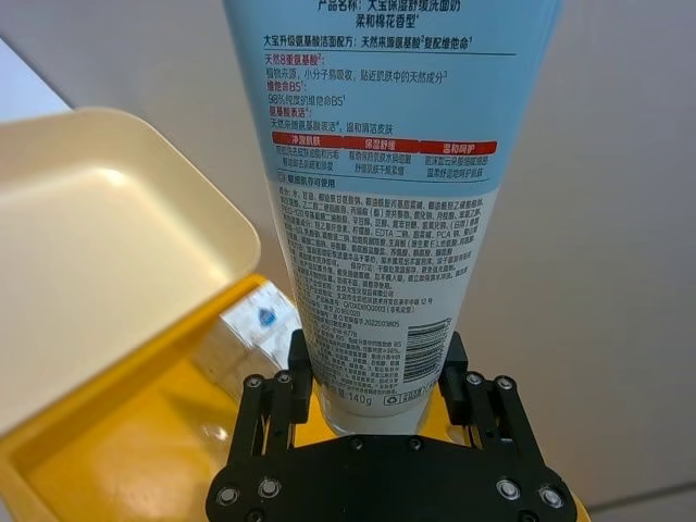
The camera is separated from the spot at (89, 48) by 18.2 in.
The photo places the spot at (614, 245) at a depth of 10.5 in.
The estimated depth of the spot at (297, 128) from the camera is 3.7 in.
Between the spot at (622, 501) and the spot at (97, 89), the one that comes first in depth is the spot at (622, 501).
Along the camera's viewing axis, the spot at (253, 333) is 13.5 in out.
